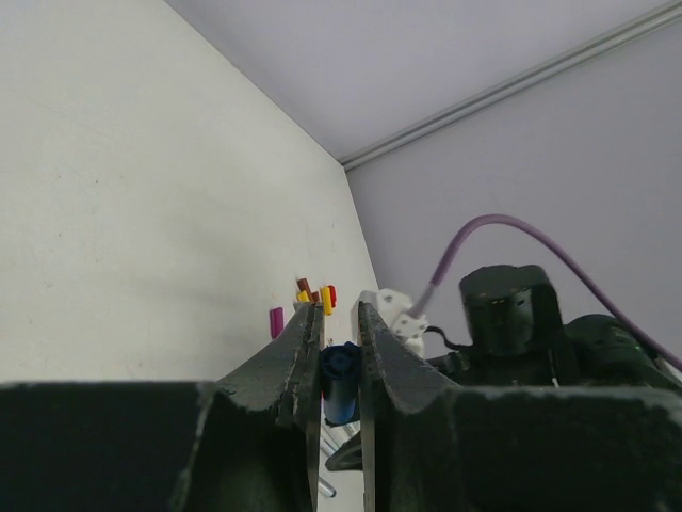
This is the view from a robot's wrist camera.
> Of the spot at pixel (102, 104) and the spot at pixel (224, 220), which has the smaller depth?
the spot at pixel (102, 104)
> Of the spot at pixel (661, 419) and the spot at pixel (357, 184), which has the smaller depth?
the spot at pixel (661, 419)
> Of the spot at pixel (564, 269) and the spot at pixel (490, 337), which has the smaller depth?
the spot at pixel (490, 337)
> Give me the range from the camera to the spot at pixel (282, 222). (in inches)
23.2 inches
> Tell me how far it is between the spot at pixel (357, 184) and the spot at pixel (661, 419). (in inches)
39.0 inches
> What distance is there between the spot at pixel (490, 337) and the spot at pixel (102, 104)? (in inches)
14.8 inches
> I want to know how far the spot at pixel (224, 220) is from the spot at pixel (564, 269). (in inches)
24.9 inches
